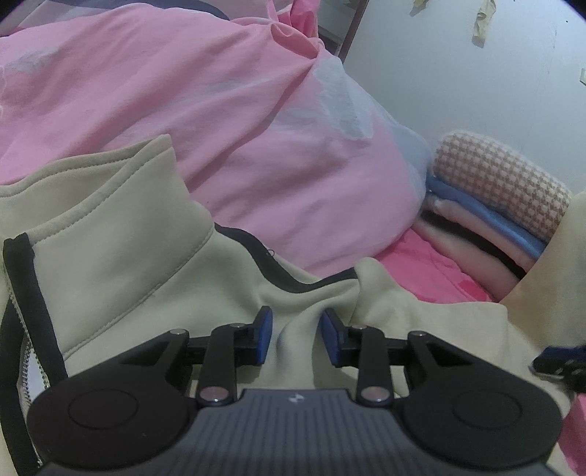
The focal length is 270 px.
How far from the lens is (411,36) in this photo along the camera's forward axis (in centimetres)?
108.9

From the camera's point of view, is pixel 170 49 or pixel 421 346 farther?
pixel 170 49

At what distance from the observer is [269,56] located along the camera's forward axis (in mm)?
201

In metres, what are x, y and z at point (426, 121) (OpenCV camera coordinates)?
(0.661, -0.646, 1.159)

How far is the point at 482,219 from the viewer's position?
298 millimetres

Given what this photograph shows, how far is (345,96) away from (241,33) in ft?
0.400

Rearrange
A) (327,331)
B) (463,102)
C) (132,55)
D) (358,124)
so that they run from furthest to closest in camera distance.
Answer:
1. (463,102)
2. (358,124)
3. (132,55)
4. (327,331)

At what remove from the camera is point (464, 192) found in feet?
1.035

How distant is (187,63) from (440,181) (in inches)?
13.45

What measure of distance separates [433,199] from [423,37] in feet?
4.555

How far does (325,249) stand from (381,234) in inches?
2.84

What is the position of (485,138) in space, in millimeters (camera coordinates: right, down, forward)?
(262, -154, 288)

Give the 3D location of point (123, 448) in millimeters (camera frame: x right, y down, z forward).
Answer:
(-34, 40, 35)

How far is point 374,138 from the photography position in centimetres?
27.1

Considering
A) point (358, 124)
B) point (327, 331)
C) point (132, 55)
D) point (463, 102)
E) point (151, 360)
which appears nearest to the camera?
point (151, 360)

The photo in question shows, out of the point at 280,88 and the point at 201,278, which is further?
the point at 280,88

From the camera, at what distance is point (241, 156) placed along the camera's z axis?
7.11 inches

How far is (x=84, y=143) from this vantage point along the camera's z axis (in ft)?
0.416

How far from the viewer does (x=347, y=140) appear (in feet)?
0.788

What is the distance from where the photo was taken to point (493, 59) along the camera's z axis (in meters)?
0.806

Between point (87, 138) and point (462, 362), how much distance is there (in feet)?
0.740

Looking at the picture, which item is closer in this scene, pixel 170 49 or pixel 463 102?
pixel 170 49

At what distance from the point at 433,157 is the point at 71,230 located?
1.331 feet
